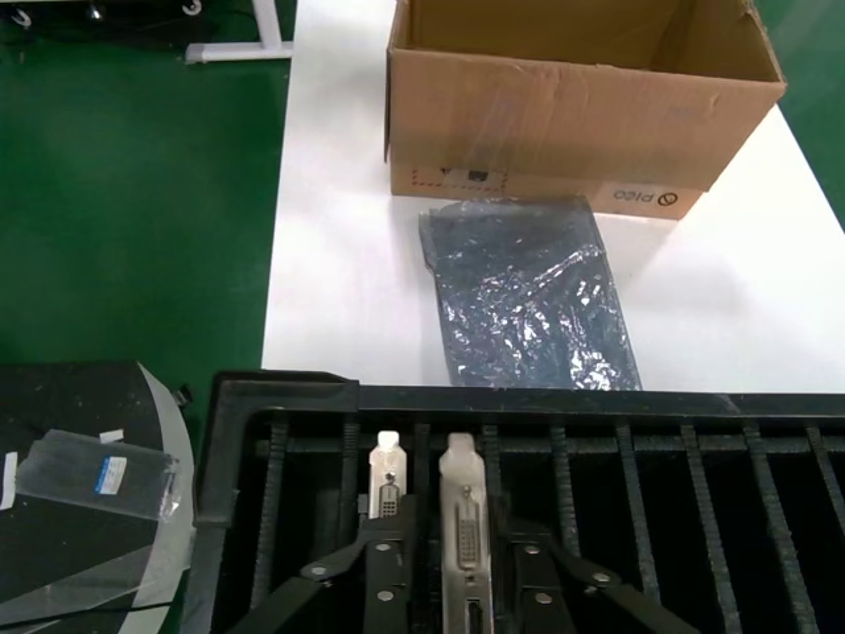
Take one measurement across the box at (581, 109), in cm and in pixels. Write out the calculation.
Physical size ≈ 30.9 cm
Edge pixels: (386, 109), (769, 109)
Size in pixels = 769 - 386 = 383 px
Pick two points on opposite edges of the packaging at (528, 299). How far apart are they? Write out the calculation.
Physical size ≈ 16.3 cm
Edge pixels: (441, 318), (612, 282)
Size in pixels = √((612 - 441)² + (318 - 282)²) = 175 px
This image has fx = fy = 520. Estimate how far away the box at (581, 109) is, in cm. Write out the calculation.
Depth = focal length × physical size / size in pixels = 520 × 30.9 / 383 = 42.0 cm
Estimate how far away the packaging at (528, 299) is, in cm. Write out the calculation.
Depth = focal length × physical size / size in pixels = 520 × 16.3 / 175 = 48.4 cm
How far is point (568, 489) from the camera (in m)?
0.282
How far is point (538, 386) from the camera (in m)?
0.423
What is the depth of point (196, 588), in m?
0.231
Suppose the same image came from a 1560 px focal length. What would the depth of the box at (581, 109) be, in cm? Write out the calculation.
Depth = focal length × physical size / size in pixels = 1560 × 30.9 / 383 = 125.9 cm
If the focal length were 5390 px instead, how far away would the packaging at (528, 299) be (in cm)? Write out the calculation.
Depth = focal length × physical size / size in pixels = 5390 × 16.3 / 175 = 502.0 cm
